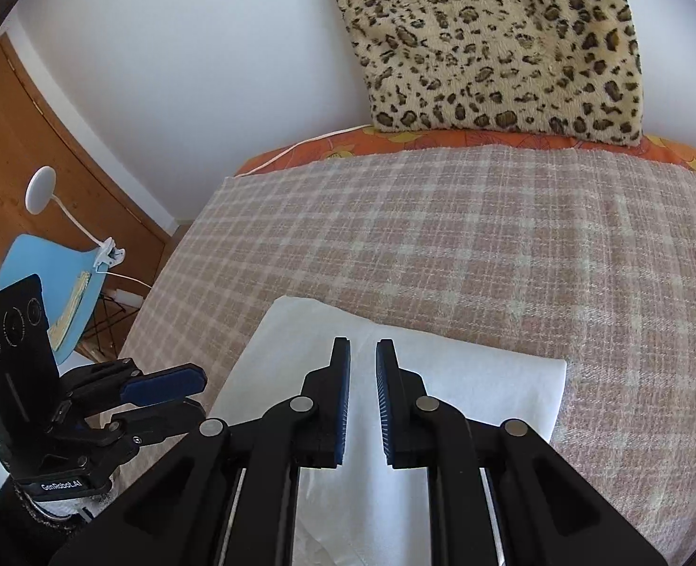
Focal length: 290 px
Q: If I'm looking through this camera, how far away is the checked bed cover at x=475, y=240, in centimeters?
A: 21.4 centimeters
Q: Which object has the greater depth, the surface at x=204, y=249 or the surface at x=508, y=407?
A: The surface at x=204, y=249
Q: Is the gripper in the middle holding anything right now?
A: No, its jaws are open with nothing between them.
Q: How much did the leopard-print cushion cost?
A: The photo can't tell me that.
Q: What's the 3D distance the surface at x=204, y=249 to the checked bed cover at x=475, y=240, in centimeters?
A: 38.9 centimeters
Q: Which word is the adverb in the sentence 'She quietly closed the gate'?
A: Quietly
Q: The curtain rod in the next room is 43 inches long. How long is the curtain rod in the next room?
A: 43 inches
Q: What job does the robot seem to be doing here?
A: Probably handling or folding a white cloth.
